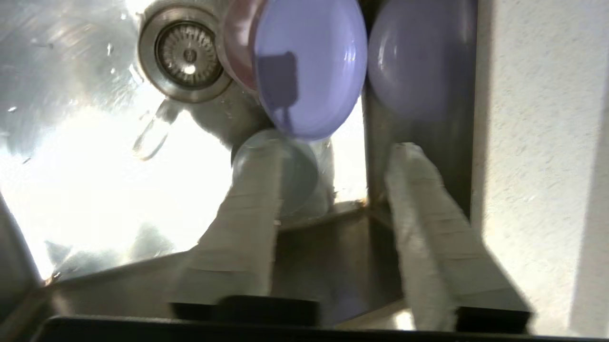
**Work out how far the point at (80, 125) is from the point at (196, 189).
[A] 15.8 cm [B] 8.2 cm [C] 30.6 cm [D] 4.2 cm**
[A]

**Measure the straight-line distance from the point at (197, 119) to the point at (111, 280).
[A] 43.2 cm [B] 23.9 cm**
[B]

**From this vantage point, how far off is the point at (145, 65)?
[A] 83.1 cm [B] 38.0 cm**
[B]

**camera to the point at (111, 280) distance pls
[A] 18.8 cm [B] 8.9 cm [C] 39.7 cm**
[C]

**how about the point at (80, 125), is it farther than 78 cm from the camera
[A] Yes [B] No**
[B]

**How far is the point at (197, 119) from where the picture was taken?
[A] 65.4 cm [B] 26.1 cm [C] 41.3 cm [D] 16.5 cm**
[C]

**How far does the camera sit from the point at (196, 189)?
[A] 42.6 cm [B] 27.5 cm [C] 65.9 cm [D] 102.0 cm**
[A]

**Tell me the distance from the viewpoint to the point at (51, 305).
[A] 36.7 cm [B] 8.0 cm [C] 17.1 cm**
[A]

